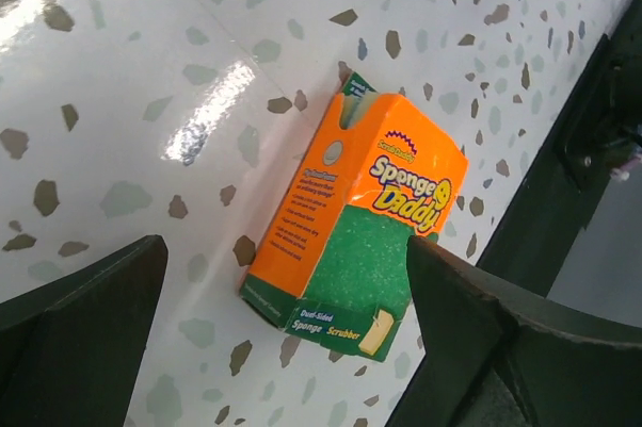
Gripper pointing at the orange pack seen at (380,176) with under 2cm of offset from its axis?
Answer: no
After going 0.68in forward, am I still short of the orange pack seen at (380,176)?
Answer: yes
